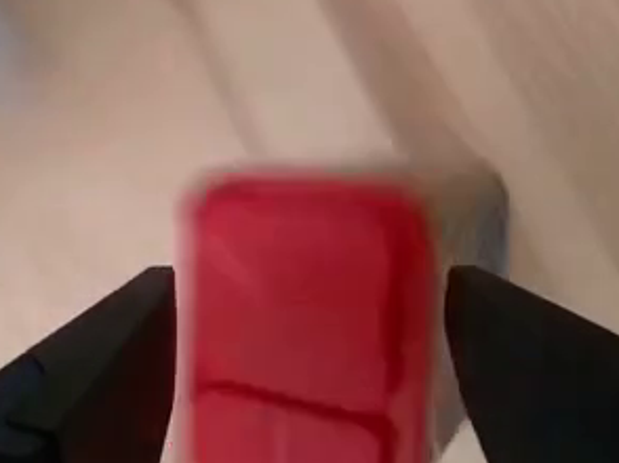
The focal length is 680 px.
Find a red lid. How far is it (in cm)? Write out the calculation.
Position in the image: (312, 272)
Edge pixels: (192, 353), (427, 366)
Apparent span = sqrt((427 - 192)^2 + (366 - 353)^2) = 235 px
Physical span: about 4.3 cm
Distance = focal length * physical span / apparent span = 680 * 4.3 / 235 = 12.4 cm
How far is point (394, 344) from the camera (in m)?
0.11
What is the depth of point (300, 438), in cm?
12.0
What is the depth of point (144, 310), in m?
0.09
